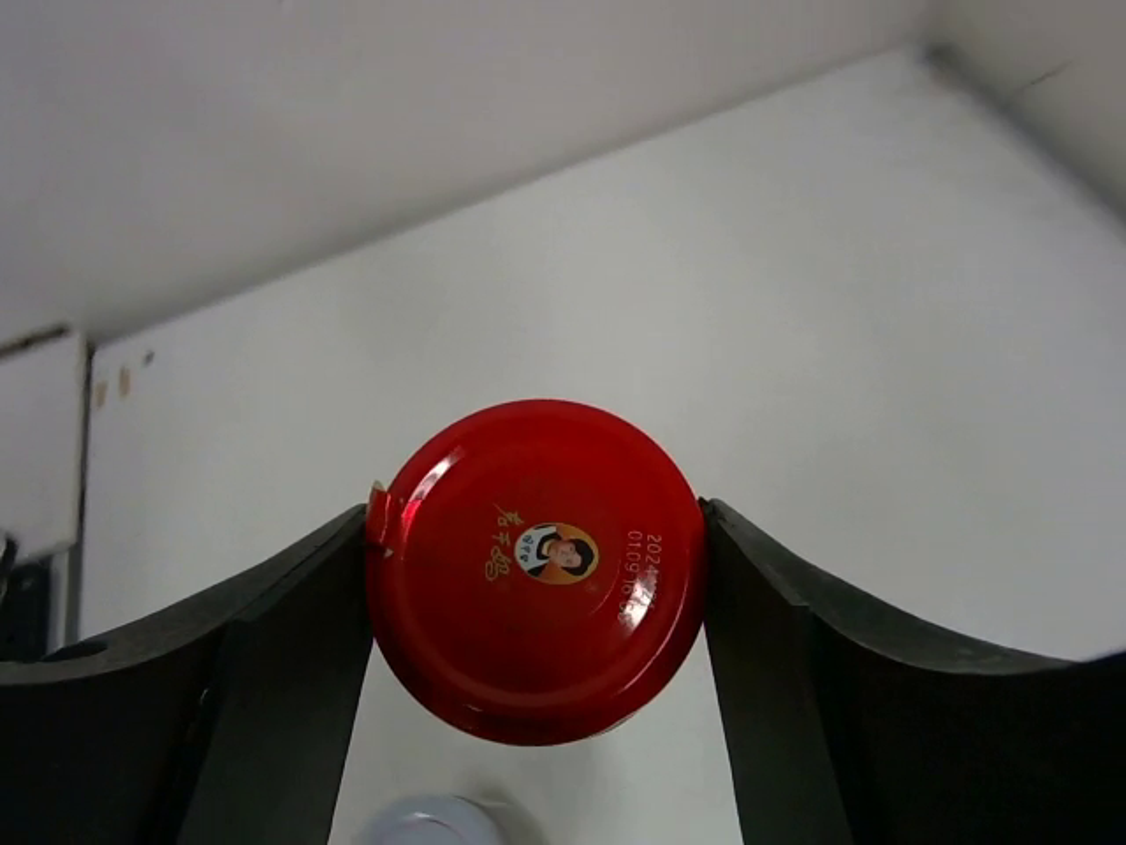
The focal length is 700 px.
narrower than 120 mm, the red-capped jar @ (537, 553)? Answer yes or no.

yes

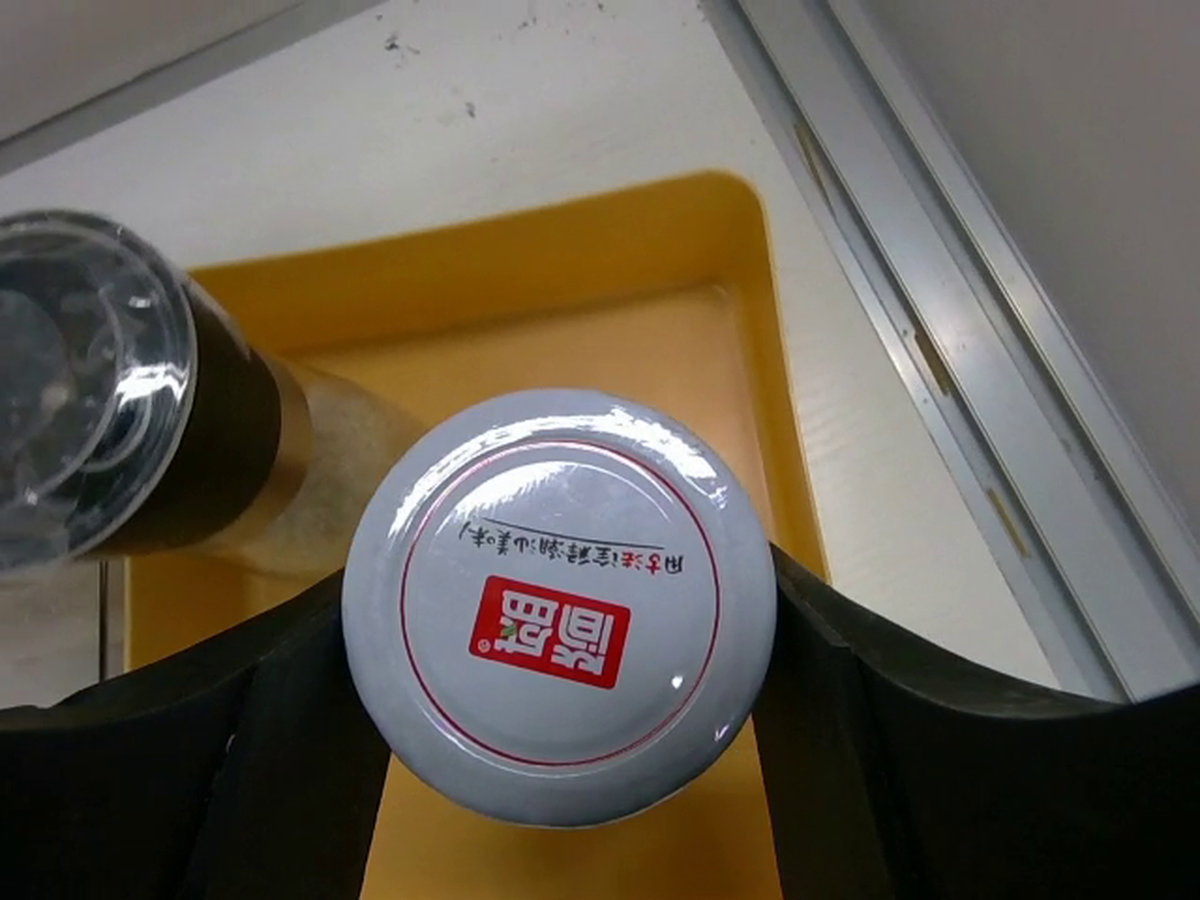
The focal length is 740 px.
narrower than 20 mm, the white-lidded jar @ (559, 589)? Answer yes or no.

no

